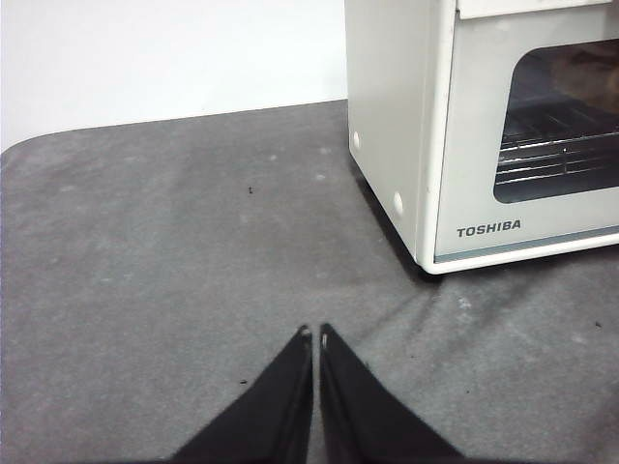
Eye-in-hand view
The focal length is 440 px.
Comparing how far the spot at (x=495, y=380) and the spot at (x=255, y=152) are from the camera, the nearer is the spot at (x=495, y=380).
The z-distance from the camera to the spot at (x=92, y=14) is 0.593 m.
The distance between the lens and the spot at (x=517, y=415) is 0.227 m.
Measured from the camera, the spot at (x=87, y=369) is 0.274 m away.
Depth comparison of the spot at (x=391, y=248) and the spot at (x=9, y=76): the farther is the spot at (x=9, y=76).
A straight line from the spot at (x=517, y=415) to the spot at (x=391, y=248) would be 0.158 m long.
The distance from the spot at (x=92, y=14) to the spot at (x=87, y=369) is 0.520 m.
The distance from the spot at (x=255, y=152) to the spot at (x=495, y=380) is 0.396 m.
